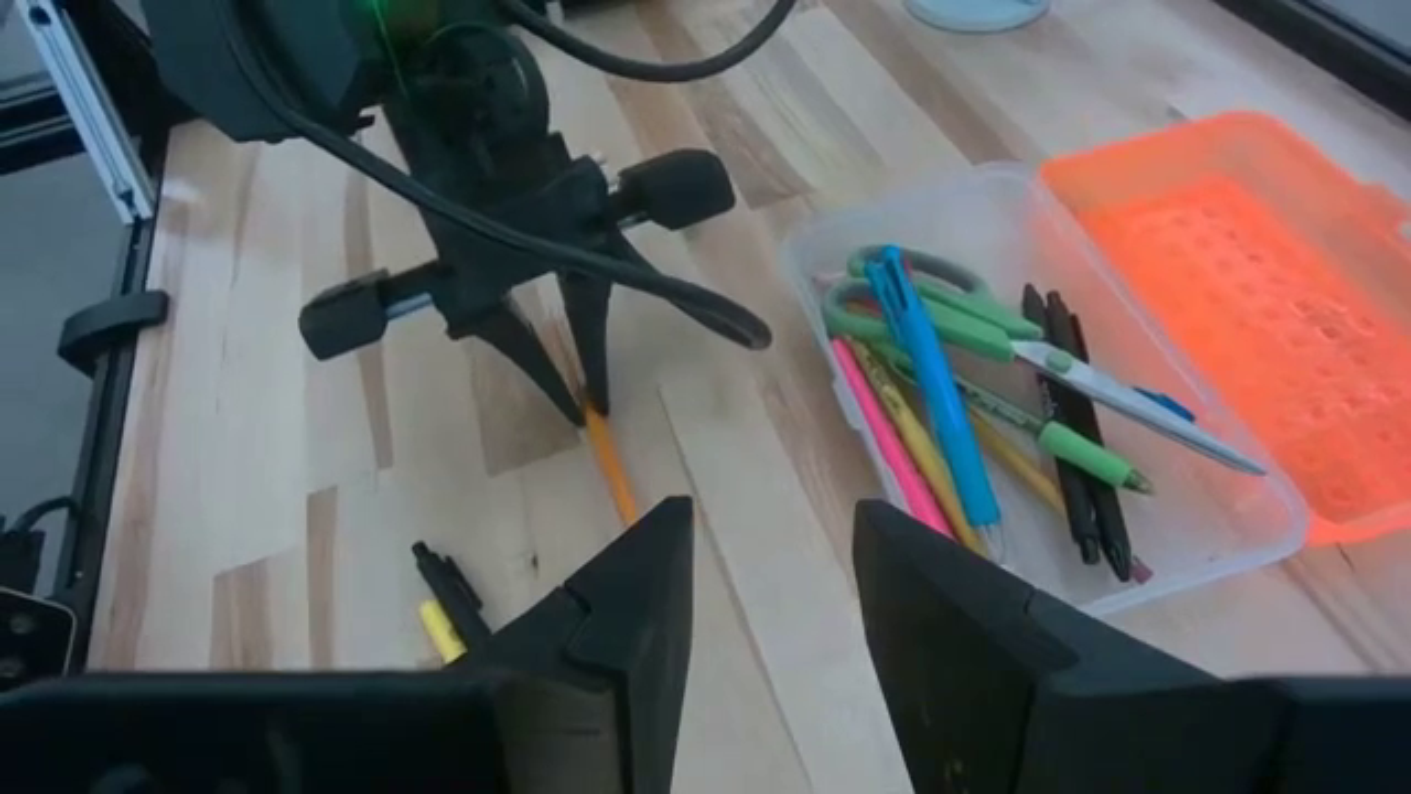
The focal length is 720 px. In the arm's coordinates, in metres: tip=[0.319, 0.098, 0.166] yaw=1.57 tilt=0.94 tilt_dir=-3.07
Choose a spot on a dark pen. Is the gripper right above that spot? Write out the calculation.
Dark pen: pixel (1070, 477)
Going straight down, the gripper lands at: (790, 730)
Offset right in the image ≈ 0.115 m
Offset up in the image ≈ 0.086 m
Image right, in the arm's axes = (cos(yaw), sin(yaw)) = (cos(1.57), sin(1.57)) = (0.001, 1.000)
Image up, in the arm's axes = (-sin(yaw), cos(yaw)) = (-1.000, 0.001)
Move = offset right * image right + offset up * image up = 0.115 * (0.001, 1.000) + 0.086 * (-1.000, 0.001) = (-0.086, 0.115) m
Target = tip + move = (0.319, 0.098) + (-0.086, 0.115) = (0.233, 0.213) m
Length of the move = sqrt((-0.086)^2 + 0.115^2) = 0.144 m
Lined up (within 0.02 m)? 0.144 >= 0.02, so no
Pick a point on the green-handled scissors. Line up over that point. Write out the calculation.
Green-handled scissors: pixel (982, 327)
Going straight down, the gripper lands at: (790, 730)
Offset right in the image ≈ 0.094 m
Offset up in the image ≈ 0.157 m
Image right, in the arm's axes = (cos(yaw), sin(yaw)) = (cos(1.57), sin(1.57)) = (0.001, 1.000)
Image up, in the arm's axes = (-sin(yaw), cos(yaw)) = (-1.000, 0.001)
Move = offset right * image right + offset up * image up = 0.094 * (0.001, 1.000) + 0.157 * (-1.000, 0.001) = (-0.157, 0.094) m
Target = tip + move = (0.319, 0.098) + (-0.157, 0.094) = (0.162, 0.192) m
Length of the move = sqrt((-0.157)^2 + 0.094^2) = 0.183 m
Already lined up (within 0.02 m)? 0.183 >= 0.02, so no
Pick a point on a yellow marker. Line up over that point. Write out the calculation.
Yellow marker: pixel (913, 433)
Going straight down, the gripper lands at: (790, 730)
Offset right in the image ≈ 0.060 m
Offset up in the image ≈ 0.114 m
Image right, in the arm's axes = (cos(yaw), sin(yaw)) = (cos(1.57), sin(1.57)) = (0.001, 1.000)
Image up, in the arm's axes = (-sin(yaw), cos(yaw)) = (-1.000, 0.001)
Move = offset right * image right + offset up * image up = 0.060 * (0.001, 1.000) + 0.114 * (-1.000, 0.001) = (-0.114, 0.060) m
Target = tip + move = (0.319, 0.098) + (-0.114, 0.060) = (0.205, 0.158) m
Length of the move = sqrt((-0.114)^2 + 0.060^2) = 0.129 m
Already lined up (within 0.02 m)? 0.129 >= 0.02, so no
